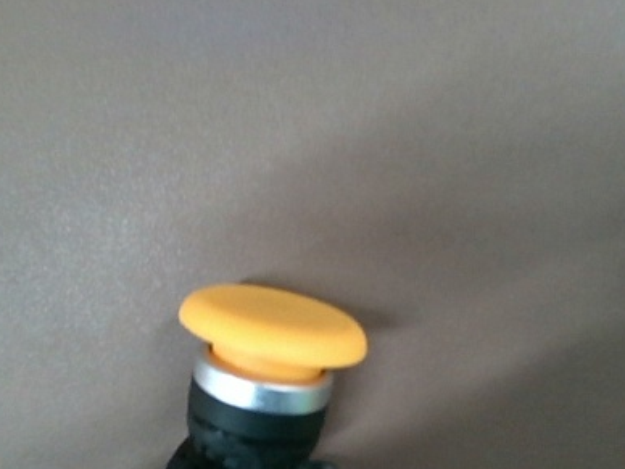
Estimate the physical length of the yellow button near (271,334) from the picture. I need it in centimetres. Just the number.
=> 3.6
